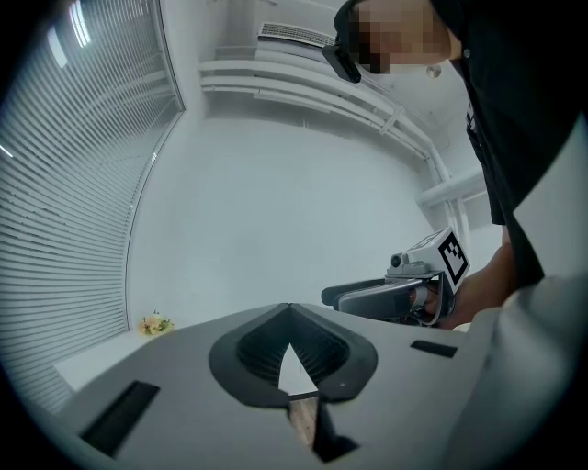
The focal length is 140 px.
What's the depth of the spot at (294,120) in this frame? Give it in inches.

Approximately 55.1 in.

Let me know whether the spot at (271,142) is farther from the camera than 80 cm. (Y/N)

Y.

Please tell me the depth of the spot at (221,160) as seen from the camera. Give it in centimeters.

Close to 110.0 cm.

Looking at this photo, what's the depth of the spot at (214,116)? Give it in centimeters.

Roughly 115.1 cm.

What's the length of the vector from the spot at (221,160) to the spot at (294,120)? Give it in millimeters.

I'd say 1020 mm.

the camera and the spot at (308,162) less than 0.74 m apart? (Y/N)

N.

